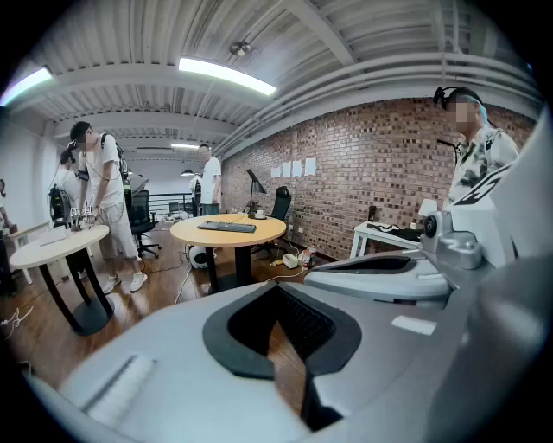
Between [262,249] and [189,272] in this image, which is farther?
[262,249]

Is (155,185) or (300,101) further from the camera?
(155,185)

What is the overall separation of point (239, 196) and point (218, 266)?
2.821m

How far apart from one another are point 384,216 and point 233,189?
14.249 feet

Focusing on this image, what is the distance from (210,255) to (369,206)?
1.949 m

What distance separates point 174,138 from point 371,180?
5652 mm

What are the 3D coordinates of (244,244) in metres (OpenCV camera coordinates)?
(-0.176, 0.144, 0.721)

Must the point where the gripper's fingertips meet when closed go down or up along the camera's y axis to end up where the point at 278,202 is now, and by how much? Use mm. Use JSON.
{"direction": "up", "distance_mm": 325}

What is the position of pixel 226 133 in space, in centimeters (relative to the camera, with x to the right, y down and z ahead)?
(-137.5, -238.8, 315.1)

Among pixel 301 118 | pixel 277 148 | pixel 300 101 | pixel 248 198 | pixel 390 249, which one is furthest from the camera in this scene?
pixel 248 198

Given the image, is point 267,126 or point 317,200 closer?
point 317,200

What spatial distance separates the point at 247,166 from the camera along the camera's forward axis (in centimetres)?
362.3

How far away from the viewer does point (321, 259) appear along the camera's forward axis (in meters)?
2.035

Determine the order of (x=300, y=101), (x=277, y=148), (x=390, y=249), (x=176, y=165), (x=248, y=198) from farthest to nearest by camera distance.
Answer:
1. (x=176, y=165)
2. (x=248, y=198)
3. (x=277, y=148)
4. (x=300, y=101)
5. (x=390, y=249)

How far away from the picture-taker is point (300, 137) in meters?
2.163

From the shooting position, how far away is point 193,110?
2.248 meters

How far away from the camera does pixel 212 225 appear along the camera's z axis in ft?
3.046

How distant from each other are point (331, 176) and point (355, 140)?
0.628m

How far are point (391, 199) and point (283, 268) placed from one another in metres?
1.665

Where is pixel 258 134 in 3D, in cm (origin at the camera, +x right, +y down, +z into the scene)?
(-45.5, -223.5, 309.2)

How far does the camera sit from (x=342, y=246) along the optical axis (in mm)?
1801

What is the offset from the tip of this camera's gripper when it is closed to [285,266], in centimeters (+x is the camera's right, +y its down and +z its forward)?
(13.2, 63.7, 173.5)

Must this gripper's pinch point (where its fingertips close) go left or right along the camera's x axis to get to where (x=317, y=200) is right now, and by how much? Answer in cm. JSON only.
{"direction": "right", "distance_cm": 66.8}

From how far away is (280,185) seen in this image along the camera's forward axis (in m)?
2.688

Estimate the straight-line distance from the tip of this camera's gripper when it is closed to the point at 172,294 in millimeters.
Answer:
1641

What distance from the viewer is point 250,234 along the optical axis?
0.861 m

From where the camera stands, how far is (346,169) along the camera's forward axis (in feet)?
5.420
